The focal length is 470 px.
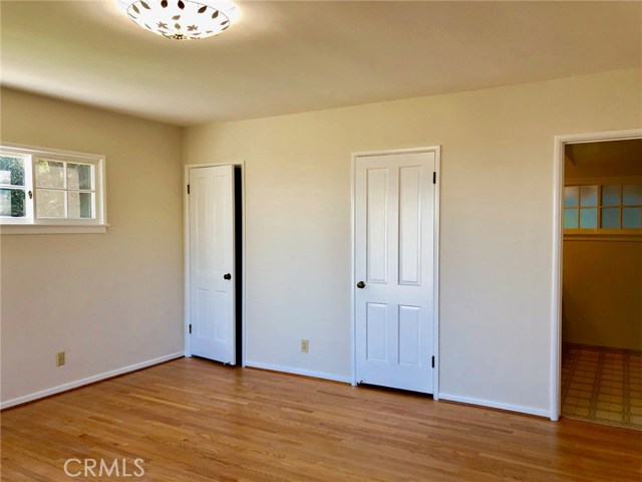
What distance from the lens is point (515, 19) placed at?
2.31 m

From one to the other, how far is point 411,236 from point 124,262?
8.69 feet

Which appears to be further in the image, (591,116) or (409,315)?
(409,315)

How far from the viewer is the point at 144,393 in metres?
3.95

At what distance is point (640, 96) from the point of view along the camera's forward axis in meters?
3.04

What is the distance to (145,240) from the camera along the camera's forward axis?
4633mm

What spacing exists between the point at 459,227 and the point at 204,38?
7.40 ft

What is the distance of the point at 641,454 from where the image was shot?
285 cm

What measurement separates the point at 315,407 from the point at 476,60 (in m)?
2.69

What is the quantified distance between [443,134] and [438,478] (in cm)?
241

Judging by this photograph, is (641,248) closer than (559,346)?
No

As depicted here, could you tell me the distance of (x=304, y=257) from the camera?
434 cm

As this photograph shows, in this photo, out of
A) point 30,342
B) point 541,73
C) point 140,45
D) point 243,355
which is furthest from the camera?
point 243,355

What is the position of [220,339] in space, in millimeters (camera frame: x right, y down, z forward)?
(-1022, 1002, 4801)

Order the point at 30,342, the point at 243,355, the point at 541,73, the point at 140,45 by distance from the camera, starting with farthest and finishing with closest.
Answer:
the point at 243,355 > the point at 30,342 > the point at 541,73 > the point at 140,45

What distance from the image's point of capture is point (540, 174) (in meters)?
3.36

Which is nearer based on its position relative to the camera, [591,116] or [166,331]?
[591,116]

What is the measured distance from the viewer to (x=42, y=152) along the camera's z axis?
3.75 m

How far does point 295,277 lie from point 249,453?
1784 millimetres

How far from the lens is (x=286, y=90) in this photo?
3.56m

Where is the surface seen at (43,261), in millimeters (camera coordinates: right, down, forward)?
(-2213, 164, 3777)

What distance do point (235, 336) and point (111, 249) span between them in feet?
4.68

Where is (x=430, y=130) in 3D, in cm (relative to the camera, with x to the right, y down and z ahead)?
(87, -87, 373)
